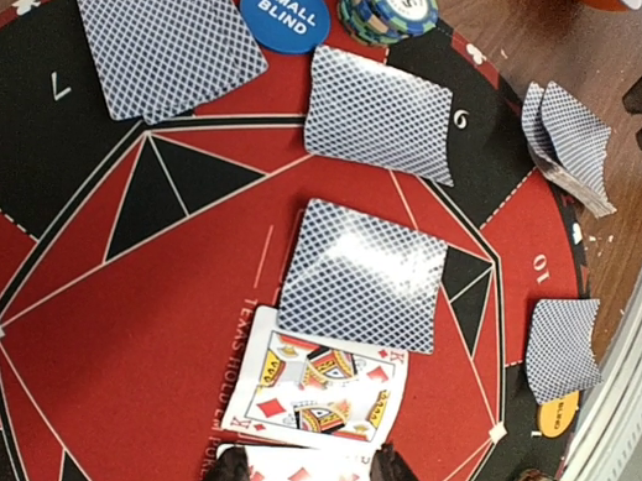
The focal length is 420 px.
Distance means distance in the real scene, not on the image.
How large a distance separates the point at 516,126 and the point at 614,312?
0.189 meters

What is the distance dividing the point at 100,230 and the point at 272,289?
80 mm

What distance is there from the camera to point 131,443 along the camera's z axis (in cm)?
15.5

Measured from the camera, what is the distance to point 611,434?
295 mm

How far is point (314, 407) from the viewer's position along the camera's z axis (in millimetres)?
181

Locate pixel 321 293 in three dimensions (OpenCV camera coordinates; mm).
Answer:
(0, 24, 188)

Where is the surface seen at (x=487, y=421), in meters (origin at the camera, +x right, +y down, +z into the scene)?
(0.106, 0.112, 0.230)

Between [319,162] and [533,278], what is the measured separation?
0.163m

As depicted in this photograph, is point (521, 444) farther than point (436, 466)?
Yes

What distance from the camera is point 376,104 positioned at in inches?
8.21

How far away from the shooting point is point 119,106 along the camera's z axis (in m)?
0.153

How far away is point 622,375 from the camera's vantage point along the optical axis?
30.3 centimetres

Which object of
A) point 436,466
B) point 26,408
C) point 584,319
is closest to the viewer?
point 26,408

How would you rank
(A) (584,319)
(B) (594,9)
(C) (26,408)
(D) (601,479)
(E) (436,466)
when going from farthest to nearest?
(B) (594,9), (D) (601,479), (A) (584,319), (E) (436,466), (C) (26,408)

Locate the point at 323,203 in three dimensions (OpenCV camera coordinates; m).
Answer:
(0.001, -0.017, 0.189)

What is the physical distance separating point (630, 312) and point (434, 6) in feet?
1.043

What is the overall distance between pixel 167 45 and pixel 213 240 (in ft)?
0.304

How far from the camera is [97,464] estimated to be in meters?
0.148

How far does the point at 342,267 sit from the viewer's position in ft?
0.631

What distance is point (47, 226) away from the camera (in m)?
0.148

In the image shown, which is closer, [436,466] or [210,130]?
[210,130]

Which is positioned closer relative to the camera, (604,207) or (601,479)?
(604,207)

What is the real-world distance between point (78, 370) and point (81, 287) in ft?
0.117
